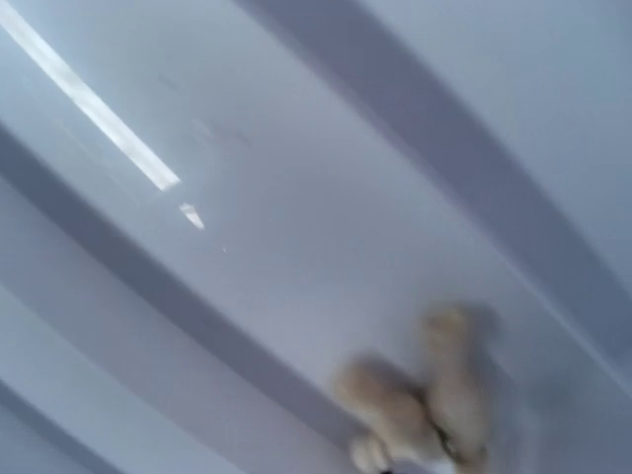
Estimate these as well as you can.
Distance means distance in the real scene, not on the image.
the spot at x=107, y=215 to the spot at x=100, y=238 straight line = 0.7 centimeters.
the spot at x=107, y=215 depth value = 13.0 centimeters.
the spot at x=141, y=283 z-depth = 13.7 centimeters.
